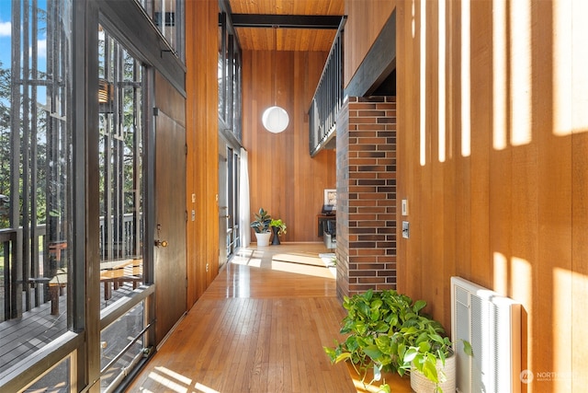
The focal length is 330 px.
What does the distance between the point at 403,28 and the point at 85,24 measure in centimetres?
188

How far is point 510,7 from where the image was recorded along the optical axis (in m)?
1.22

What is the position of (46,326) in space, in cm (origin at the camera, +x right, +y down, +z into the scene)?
(-115, 60, 155)

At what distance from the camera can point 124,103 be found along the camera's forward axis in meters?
2.36

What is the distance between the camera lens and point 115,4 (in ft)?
6.82

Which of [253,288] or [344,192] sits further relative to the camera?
[253,288]

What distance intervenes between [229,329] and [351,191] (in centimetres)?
173

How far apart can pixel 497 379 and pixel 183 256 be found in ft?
9.37

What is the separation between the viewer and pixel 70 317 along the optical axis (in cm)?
169

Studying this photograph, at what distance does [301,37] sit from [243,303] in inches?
254

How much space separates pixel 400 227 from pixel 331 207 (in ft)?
20.3

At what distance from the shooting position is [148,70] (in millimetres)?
2643

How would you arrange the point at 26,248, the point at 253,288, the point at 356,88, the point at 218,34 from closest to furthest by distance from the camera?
the point at 26,248 < the point at 356,88 < the point at 253,288 < the point at 218,34

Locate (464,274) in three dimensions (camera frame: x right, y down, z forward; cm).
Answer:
(78, 36, 153)

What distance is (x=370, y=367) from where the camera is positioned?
1784 millimetres

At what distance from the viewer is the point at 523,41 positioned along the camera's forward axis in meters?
1.16

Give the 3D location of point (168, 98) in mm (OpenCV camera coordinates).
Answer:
(-1128, -876, 2996)

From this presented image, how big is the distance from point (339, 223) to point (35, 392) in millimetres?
2914

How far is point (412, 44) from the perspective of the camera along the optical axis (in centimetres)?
206

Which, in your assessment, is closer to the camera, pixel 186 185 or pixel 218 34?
pixel 186 185

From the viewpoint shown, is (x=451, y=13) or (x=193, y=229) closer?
(x=451, y=13)

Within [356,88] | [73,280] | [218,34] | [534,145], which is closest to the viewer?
[534,145]

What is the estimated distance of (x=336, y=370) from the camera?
7.75 feet
